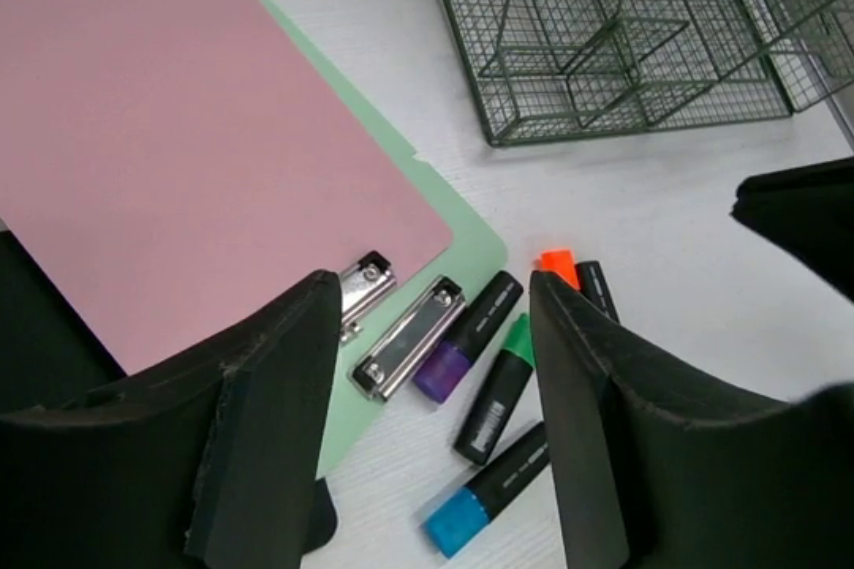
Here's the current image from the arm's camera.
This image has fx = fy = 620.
Does a 5cm opening suffice to grasp the purple highlighter at 479,323 across its width?
(1) No
(2) Yes

2

Which is nearer to us in this shot, the pink clipboard at 143,125 or the green clipboard at 476,253?
(1) the pink clipboard
(2) the green clipboard

1

Tell me how long the purple highlighter at 479,323 is, end to end.
(1) 10cm
(2) 6cm
(3) 26cm
(4) 16cm

1

Give me the width of the blue cap at 459,520, please.
(1) 3cm
(2) 2cm

1

